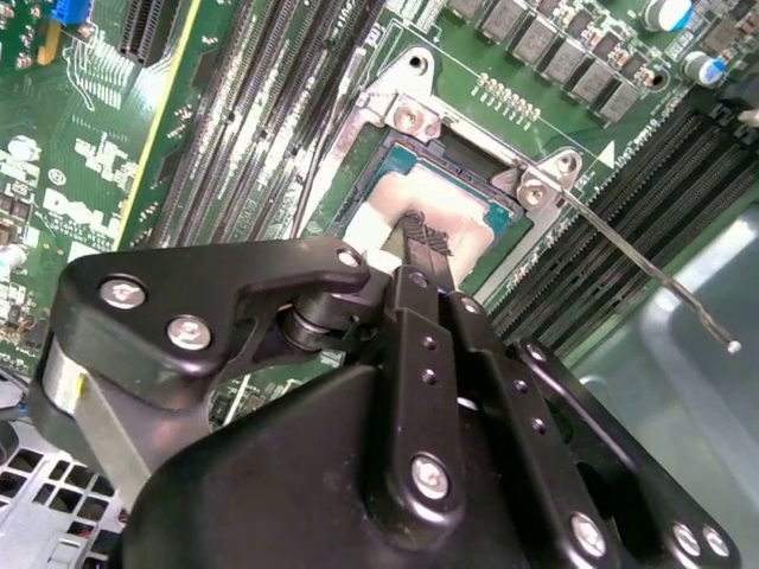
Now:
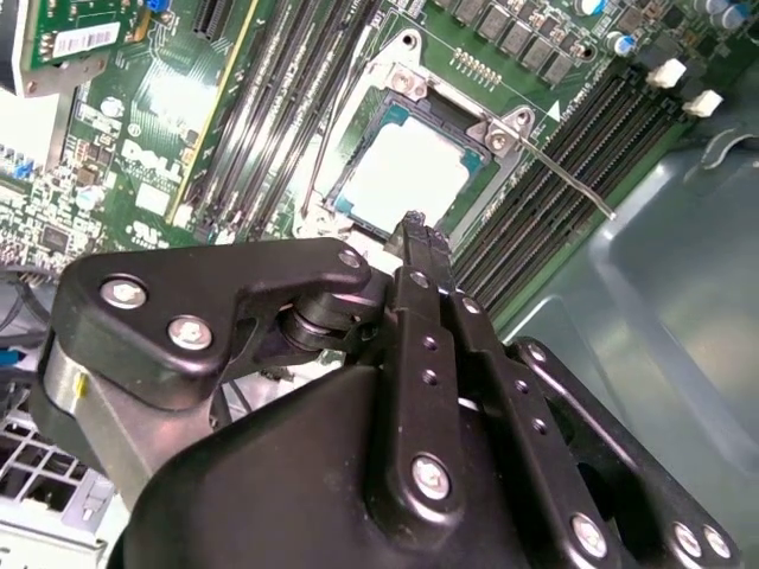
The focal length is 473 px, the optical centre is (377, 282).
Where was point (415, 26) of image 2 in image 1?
[426, 44]
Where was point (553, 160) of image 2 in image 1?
[601, 217]
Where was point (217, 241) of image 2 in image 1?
hidden
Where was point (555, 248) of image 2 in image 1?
[598, 320]
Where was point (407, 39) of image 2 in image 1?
[415, 62]
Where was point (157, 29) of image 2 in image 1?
[75, 46]
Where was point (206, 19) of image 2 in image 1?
[137, 35]
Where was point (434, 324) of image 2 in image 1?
on the gripper
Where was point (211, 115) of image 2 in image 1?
[142, 170]
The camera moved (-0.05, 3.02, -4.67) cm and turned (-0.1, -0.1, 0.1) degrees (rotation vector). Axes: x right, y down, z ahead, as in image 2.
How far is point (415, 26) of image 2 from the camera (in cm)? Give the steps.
Same point in image 1: (426, 44)
Lens distortion: small
Corrected for the turn = (426, 44) rotated by (0.1, 0.1, -0.1) degrees = (426, 43)
Disparity in y = 43 - 26 = 17 px
Pixels from centre = 43 - 282 = -239 px
Depth = (focal length * move down - pixels from centre * move ahead) / disparity = (473 * 3.02 - (-239) * (-4.67)) / 17 = (1428.46 - 1116.13) / 17 = 312.33 / 17 = 18.4 cm
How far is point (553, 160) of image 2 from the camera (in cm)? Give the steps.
Same point in image 1: (601, 217)
Lens distortion: small
Corrected for the turn = (601, 217) rotated by (0.1, 0.1, -0.1) degrees = (602, 216)
Disparity in y = 216 - 160 = 56 px
Pixels from centre = 216 - 282 = -66 px
Depth = (focal length * move down - pixels from centre * move ahead) / disparity = (473 * 3.02 - (-66) * (-4.67)) / 56 = (1428.46 - 308.22) / 56 = 1120.24 / 56 = 20.0 cm
